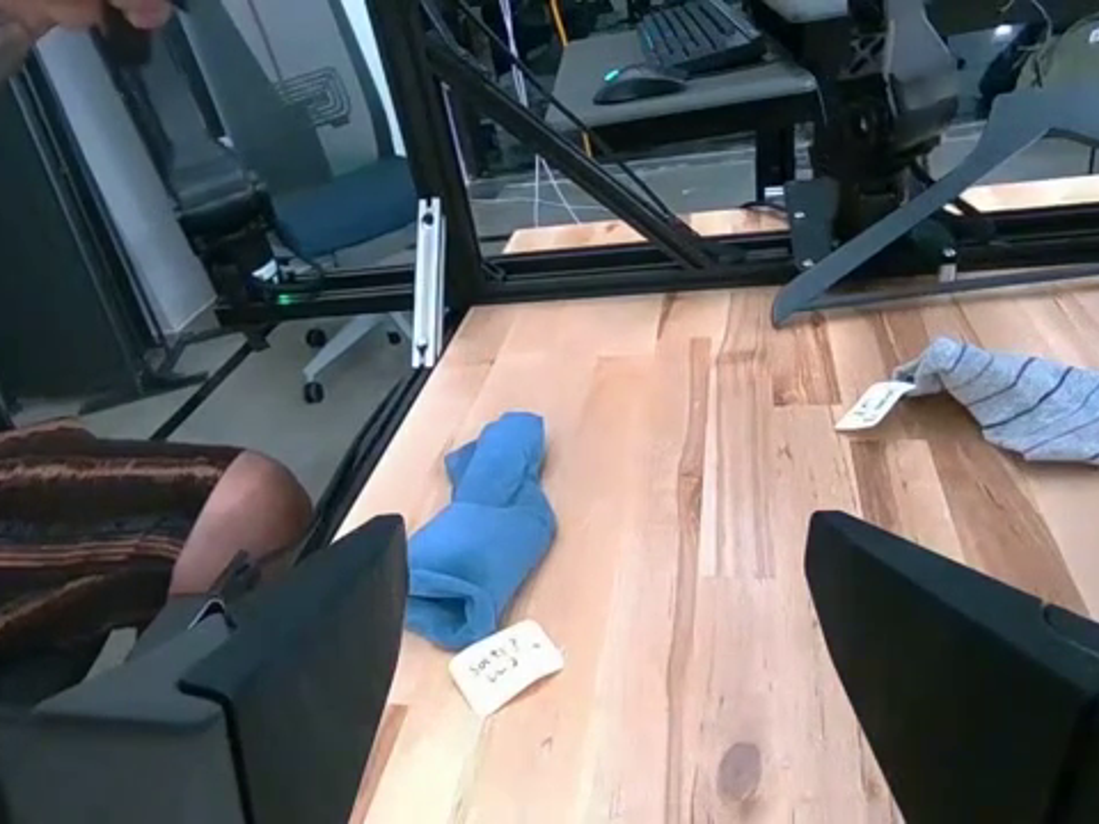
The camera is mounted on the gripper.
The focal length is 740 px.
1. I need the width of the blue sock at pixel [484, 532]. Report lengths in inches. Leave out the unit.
2.6
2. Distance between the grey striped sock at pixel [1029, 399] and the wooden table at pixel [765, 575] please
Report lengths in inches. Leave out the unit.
7.6
